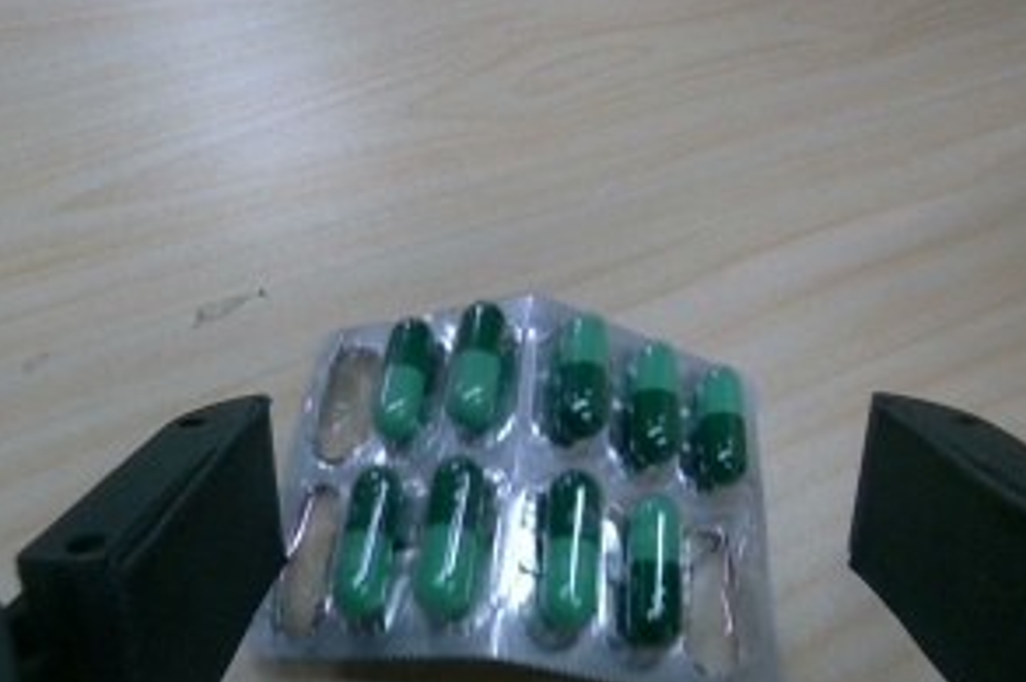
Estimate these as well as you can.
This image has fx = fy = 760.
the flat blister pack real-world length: 7.6 cm
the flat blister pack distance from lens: 10.4 cm
